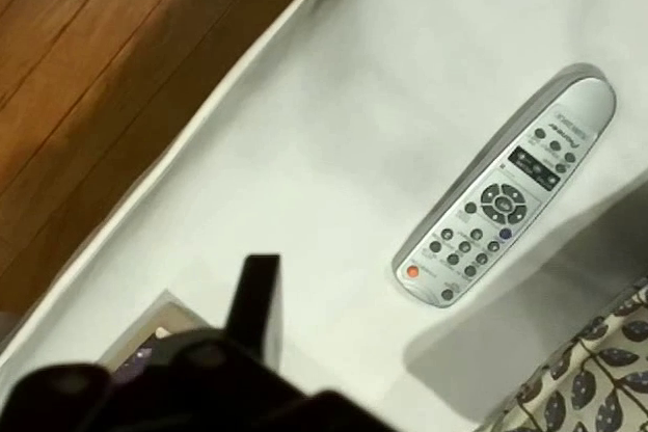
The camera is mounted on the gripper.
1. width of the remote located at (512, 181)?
Around 4.9cm, I'd say.
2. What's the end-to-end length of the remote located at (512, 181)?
close to 17.0cm
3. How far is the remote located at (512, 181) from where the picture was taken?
That's 43.9cm.
